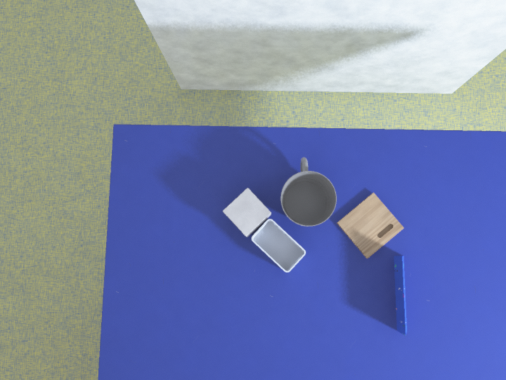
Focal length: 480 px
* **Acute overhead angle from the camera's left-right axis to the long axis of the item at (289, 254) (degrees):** 43
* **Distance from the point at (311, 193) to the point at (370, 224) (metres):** 0.123
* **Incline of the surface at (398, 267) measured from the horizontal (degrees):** 89
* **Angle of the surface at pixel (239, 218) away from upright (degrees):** 90
